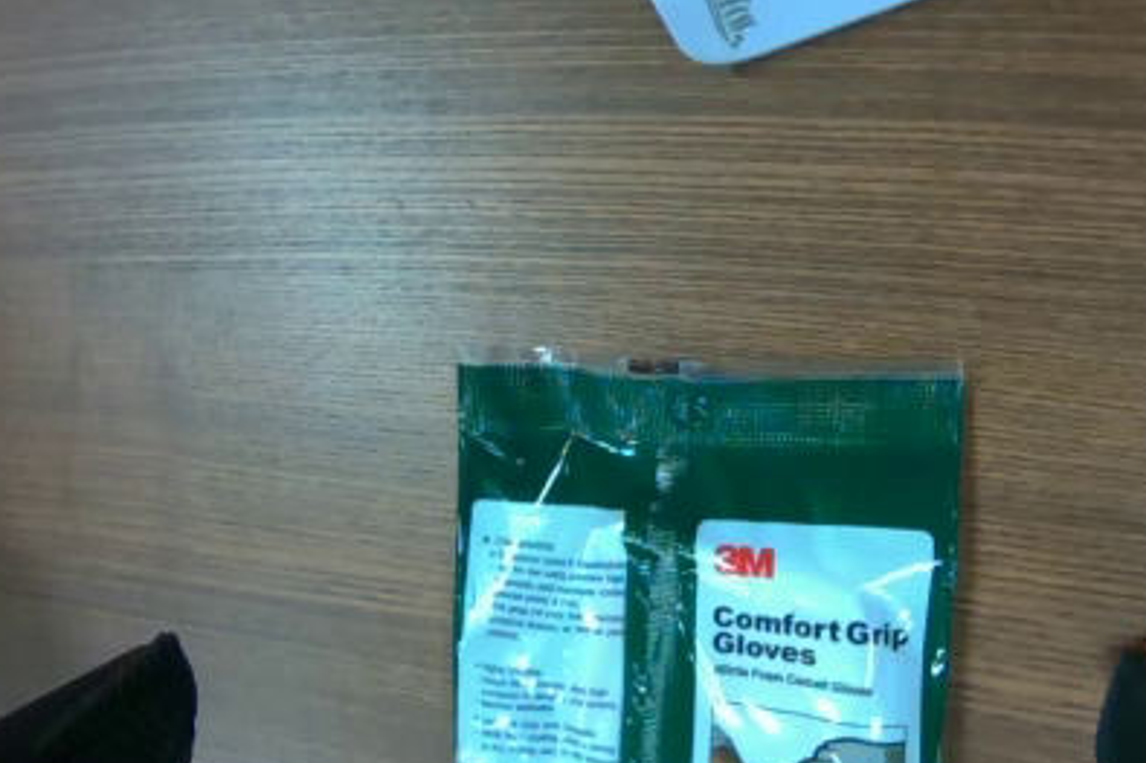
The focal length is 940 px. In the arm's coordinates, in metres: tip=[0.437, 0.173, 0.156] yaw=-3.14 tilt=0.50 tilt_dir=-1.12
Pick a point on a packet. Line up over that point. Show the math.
Packet: pixel (709, 514)
Spot straight below the gripper: (785, 497)
Gap right in the picture ≈ -0.020 m
Gap up in the picture ≈ -0.006 m
Picture right, in the arm's axes = (cos(yaw), sin(yaw)) = (cos(-3.14), sin(-3.14)) = (-1.000, -0.002)
Picture up, in the arm's axes = (-sin(yaw), cos(yaw)) = (0.002, -1.000)
Move = gap right * picture right + gap up * picture up = -0.020 * (-1.000, -0.002) + (-0.006) * (0.002, -1.000) = (0.020, 0.006) m
Goal = tip + move = (0.437, 0.173) + (0.020, 0.006) = (0.457, 0.179) m
Distance to move = sqrt(0.020^2 + 0.006^2) = 0.021 m
Lined up already (within 0.02 m)? 0.021 >= 0.02, so no
